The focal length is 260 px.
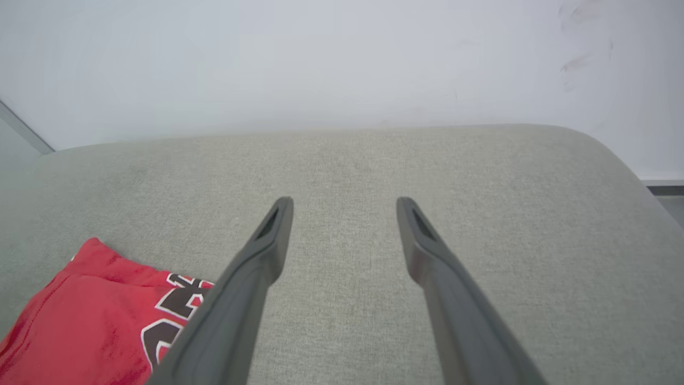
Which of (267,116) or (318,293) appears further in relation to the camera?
(267,116)

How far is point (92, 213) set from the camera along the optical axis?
349mm

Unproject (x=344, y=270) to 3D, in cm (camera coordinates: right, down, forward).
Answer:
(0.4, 7.6, 24.3)

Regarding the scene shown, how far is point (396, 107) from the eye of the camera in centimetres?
56.3

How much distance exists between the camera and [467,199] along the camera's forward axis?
0.950 ft

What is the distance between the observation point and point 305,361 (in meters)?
0.20

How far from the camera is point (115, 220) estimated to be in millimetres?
332

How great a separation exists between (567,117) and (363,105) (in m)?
0.43

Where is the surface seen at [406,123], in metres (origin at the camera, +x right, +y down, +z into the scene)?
(0.149, -0.148, 0.585)

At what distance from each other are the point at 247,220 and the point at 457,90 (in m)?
0.47

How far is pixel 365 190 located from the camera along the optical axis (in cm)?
31.5

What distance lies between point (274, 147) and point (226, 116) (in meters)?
0.29

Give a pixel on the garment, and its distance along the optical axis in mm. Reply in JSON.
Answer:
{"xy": [91, 321], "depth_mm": 199}

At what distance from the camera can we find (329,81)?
53.9cm

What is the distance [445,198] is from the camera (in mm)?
293

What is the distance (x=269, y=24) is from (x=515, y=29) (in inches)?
17.14

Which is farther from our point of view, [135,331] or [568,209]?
[568,209]

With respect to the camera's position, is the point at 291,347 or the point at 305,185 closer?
the point at 291,347
